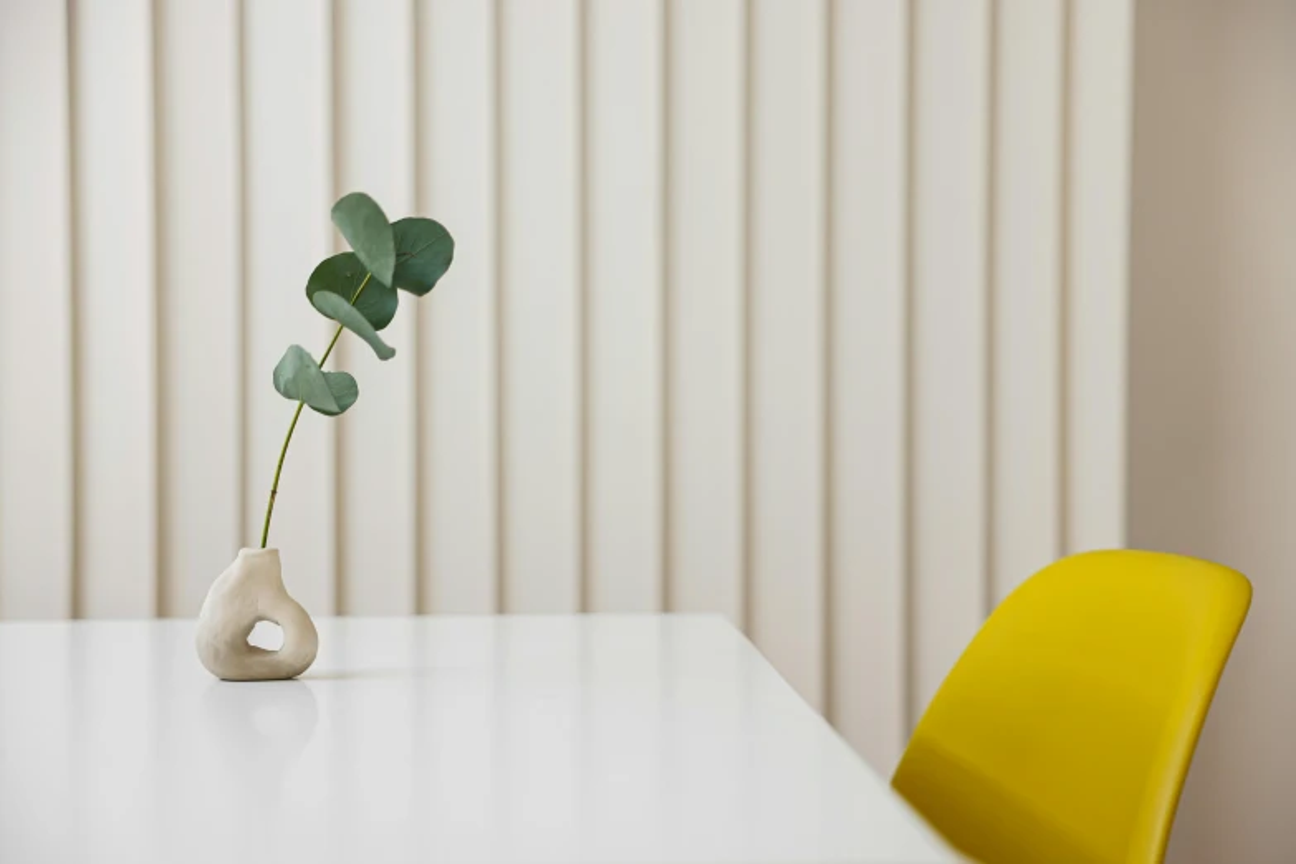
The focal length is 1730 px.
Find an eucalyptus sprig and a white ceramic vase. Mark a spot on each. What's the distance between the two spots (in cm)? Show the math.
Eucalyptus sprig: at (358, 305), depth ≈ 141.0 cm
White ceramic vase: at (244, 613), depth ≈ 137.4 cm
Difference across the image ≈ 26.1 cm
Depth difference = 141.0 - 137.4 = 3.6 cm
Distance = sqrt(difference across the image^2 + depth difference^2) = sqrt(26.1^2 + 3.6^2) = 26.3 cm
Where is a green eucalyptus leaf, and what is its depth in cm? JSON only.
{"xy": [366, 234], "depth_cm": 129.2}
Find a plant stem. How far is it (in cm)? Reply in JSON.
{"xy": [292, 426], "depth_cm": 135.4}
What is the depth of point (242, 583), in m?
1.383
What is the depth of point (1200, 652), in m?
1.253
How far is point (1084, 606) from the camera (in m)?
1.399
